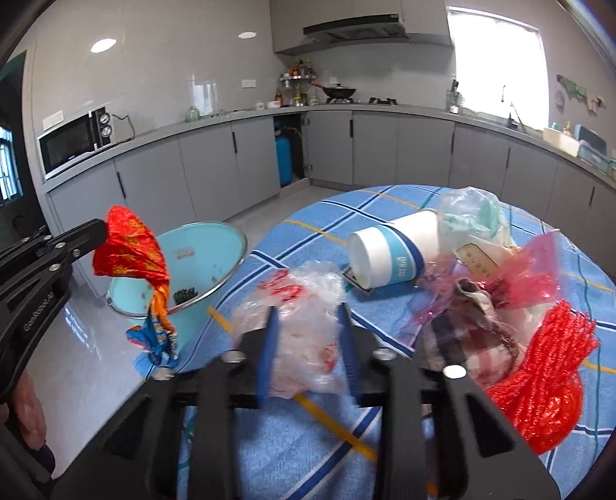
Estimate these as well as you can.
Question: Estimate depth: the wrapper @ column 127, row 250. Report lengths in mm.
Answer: The wrapper @ column 127, row 250 sits about 145 millimeters away.

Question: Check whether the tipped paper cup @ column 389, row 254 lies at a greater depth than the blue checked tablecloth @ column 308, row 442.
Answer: yes

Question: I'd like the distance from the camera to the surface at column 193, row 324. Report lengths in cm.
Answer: 23.0 centimeters from the camera.

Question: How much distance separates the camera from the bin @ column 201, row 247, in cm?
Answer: That's 39.9 centimeters.

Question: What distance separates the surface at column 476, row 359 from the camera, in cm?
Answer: It's roughly 10.0 centimeters from the lens.

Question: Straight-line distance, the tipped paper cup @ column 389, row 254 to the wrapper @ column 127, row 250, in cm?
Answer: 20.7 centimeters or so.

